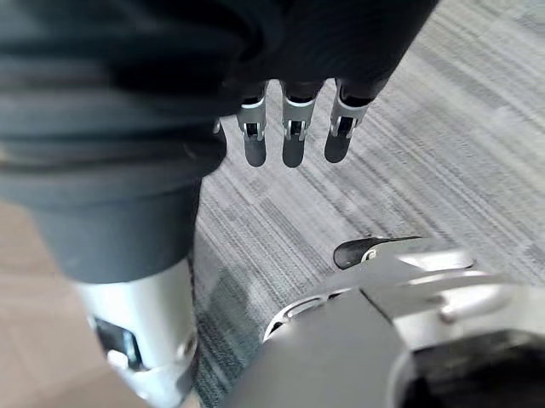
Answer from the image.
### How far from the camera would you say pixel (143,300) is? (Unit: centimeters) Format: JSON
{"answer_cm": 7.8}

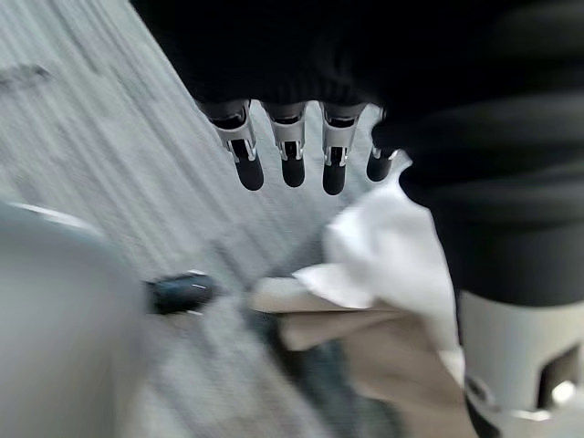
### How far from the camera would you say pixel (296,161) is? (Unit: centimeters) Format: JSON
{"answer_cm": 18.1}

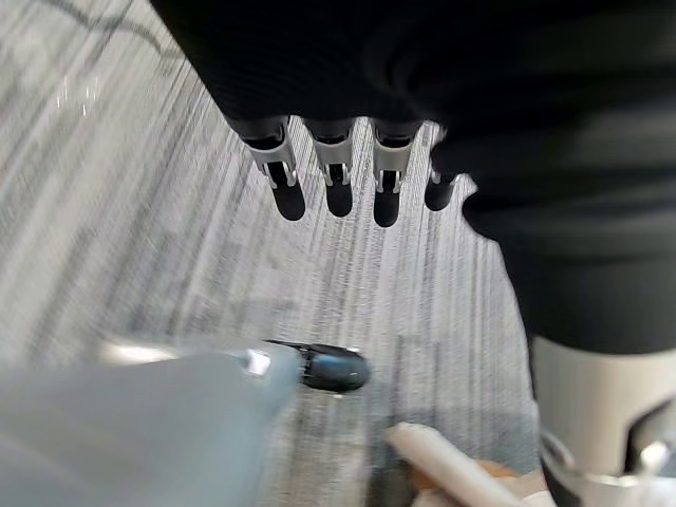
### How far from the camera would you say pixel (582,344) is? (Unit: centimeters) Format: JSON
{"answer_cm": 7.4}

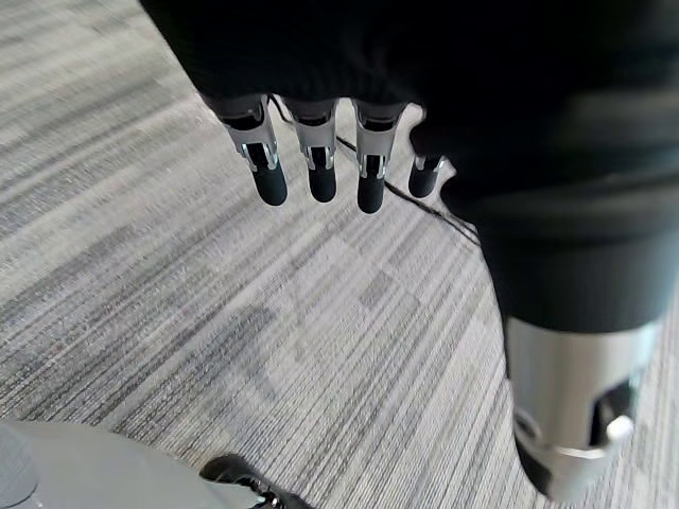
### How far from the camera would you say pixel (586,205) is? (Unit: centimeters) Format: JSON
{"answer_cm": 5.3}

